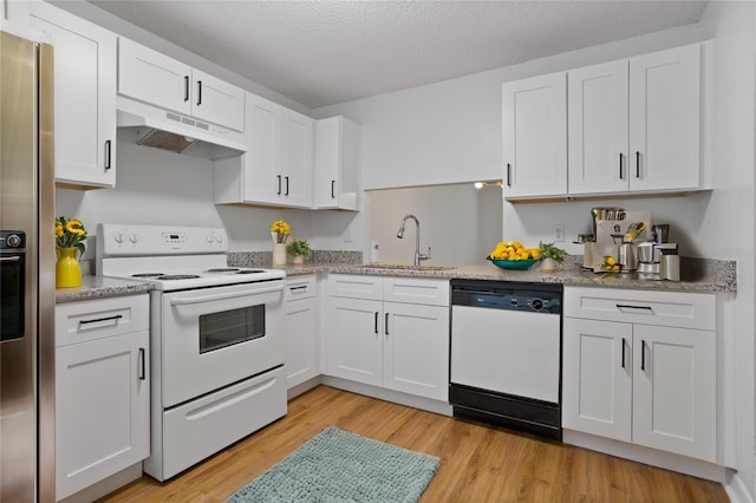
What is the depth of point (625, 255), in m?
2.355
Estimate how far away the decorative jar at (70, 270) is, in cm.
181.2
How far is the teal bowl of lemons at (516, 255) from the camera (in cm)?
265.0
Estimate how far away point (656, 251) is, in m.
2.205
